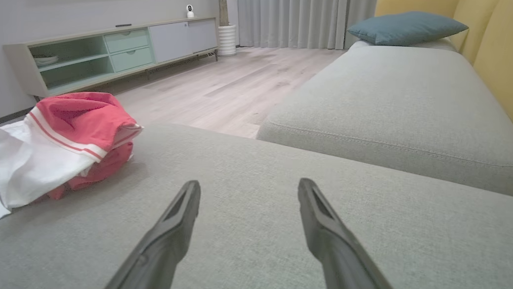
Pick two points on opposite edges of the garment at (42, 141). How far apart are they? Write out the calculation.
Physical size ≈ 12.4 cm
Edge pixels: (29, 111), (64, 192)
Size in the image = √((64 - 29)² + (192 - 111)²) = 88 px
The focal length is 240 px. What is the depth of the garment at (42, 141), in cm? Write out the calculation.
Distance from the camera = focal length · physical size / size in the image = 240 · 12.4 / 88 = 33.8 cm
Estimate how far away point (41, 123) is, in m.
0.341
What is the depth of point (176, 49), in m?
2.536
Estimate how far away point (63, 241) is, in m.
0.270
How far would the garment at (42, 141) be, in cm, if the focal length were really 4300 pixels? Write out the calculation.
Distance from the camera = focal length · physical size / size in the image = 4300 · 12.4 / 88 = 605.9 cm
